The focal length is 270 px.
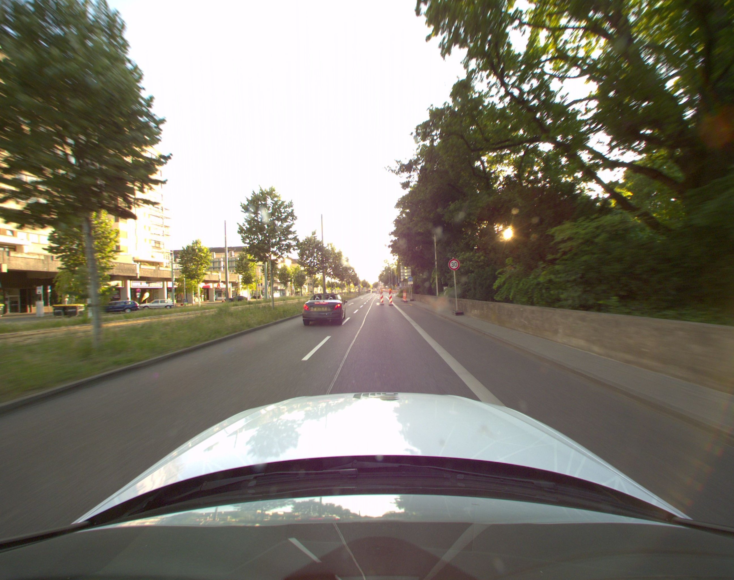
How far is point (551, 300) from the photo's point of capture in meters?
8.49

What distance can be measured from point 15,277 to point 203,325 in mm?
44747

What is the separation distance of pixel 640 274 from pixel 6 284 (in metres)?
55.4

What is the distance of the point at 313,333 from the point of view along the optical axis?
374 inches

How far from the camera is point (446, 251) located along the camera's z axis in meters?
19.6

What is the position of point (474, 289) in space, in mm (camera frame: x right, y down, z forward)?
(5475, 74, 14728)

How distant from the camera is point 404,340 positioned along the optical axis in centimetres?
817

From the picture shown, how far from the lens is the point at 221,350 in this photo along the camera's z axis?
7.08 metres

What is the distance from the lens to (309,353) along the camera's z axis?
657 centimetres

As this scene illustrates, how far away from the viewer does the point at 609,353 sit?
5154 millimetres

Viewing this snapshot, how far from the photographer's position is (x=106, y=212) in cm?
589

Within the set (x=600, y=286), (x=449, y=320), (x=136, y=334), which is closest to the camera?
(x=600, y=286)

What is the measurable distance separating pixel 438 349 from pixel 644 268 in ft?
14.7

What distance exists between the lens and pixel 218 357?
20.6 feet

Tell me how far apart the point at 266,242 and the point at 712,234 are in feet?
55.9

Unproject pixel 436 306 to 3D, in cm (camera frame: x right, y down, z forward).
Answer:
(488, 133, 2077)

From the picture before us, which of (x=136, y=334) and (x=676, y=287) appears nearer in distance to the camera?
(x=676, y=287)

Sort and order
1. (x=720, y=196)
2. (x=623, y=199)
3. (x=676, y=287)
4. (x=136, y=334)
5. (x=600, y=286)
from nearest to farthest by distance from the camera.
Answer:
(x=720, y=196), (x=676, y=287), (x=600, y=286), (x=623, y=199), (x=136, y=334)

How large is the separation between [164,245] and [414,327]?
72.3 m

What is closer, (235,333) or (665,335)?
(665,335)

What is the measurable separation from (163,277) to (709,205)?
193 ft

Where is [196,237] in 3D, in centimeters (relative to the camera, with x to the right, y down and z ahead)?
(-1683, -480, 2640)
